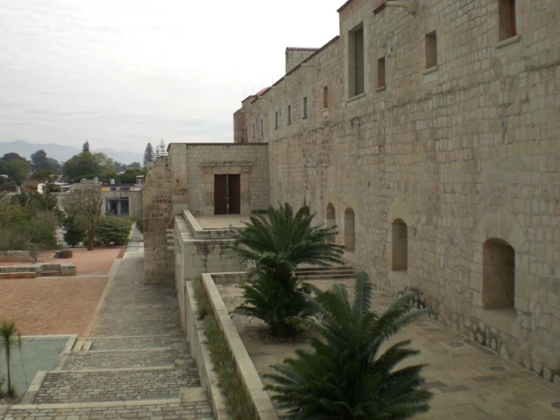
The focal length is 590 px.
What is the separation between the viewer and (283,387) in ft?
18.9

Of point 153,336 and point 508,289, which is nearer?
point 508,289

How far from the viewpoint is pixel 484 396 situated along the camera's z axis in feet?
22.2

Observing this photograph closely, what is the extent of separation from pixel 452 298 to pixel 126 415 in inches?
204

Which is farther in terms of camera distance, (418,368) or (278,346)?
(278,346)

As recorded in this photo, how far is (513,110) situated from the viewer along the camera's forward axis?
7586mm

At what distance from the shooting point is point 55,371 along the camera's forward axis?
11.2 meters

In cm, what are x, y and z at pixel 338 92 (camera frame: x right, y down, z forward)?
(149, -299, 1508)

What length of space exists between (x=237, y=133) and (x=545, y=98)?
28.8 meters

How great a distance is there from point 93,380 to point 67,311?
34.1ft

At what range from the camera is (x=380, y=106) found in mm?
12086

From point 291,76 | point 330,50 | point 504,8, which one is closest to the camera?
point 504,8

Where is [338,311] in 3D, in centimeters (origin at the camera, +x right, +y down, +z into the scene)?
(56, 97, 564)

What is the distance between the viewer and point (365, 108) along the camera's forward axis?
13000mm

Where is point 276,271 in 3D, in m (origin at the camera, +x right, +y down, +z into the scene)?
(-0.05, 0.97, 9.42)

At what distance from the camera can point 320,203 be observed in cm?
1688

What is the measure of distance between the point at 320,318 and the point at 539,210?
9.91 feet

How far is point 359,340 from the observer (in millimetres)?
5500

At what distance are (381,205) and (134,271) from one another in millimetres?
19676

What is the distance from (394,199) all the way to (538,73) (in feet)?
15.7

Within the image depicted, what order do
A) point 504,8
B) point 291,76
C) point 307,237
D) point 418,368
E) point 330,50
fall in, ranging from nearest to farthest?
point 418,368 → point 504,8 → point 307,237 → point 330,50 → point 291,76

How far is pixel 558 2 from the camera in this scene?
6.70 metres

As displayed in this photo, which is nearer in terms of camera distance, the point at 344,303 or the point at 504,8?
the point at 344,303
